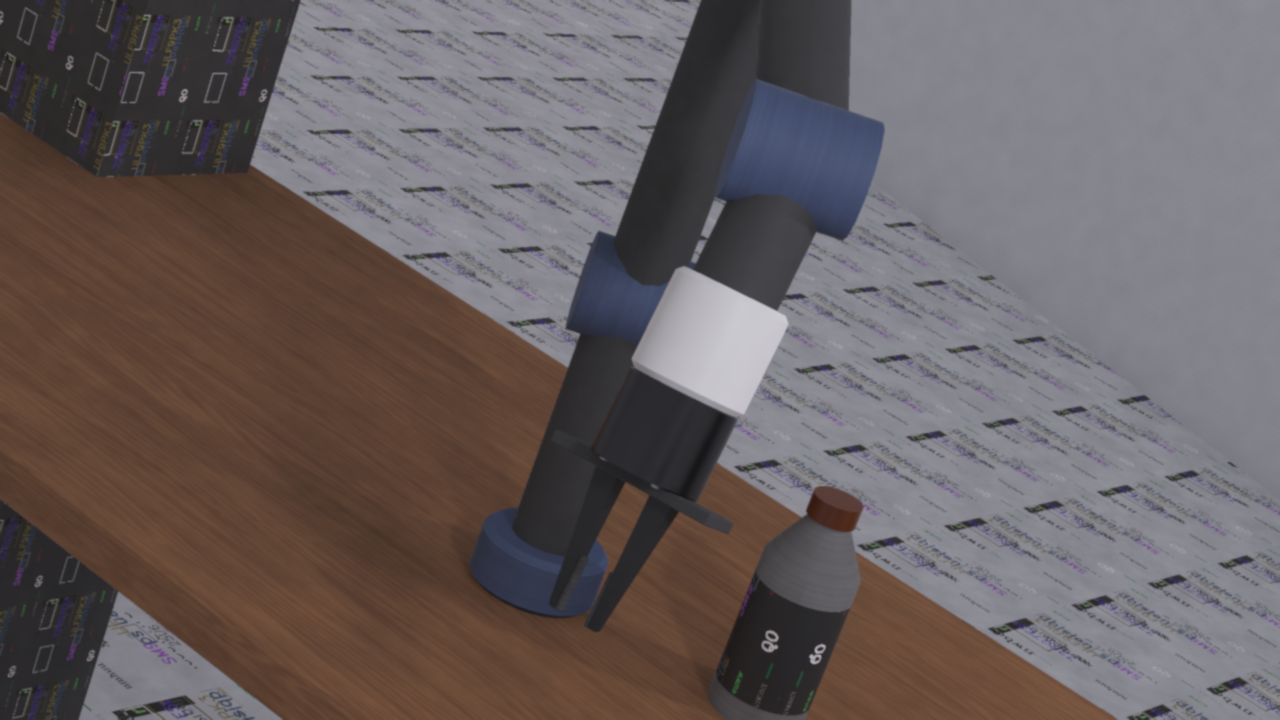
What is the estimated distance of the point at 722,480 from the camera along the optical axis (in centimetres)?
201.7

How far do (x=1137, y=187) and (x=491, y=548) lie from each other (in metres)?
3.772

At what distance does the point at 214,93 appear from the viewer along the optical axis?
2207 millimetres

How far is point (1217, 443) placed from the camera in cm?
509.7

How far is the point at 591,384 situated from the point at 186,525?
24.5 cm

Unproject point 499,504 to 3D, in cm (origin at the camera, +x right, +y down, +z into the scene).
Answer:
(-8.9, 9.1, 185.0)

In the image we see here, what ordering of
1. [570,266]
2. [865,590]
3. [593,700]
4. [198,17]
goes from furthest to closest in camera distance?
1. [570,266]
2. [198,17]
3. [865,590]
4. [593,700]

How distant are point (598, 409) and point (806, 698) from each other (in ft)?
0.670

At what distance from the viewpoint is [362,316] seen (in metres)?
2.075

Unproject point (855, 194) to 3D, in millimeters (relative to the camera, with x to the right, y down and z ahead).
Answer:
(101, -78, 1377)

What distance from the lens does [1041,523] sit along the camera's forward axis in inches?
175.72

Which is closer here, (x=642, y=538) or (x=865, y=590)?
(x=642, y=538)

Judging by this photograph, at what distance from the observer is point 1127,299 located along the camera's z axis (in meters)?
5.323

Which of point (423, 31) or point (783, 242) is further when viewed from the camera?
point (423, 31)

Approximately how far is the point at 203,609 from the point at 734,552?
1.422 feet

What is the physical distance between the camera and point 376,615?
1.649 m

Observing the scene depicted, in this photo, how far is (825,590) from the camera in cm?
164.3
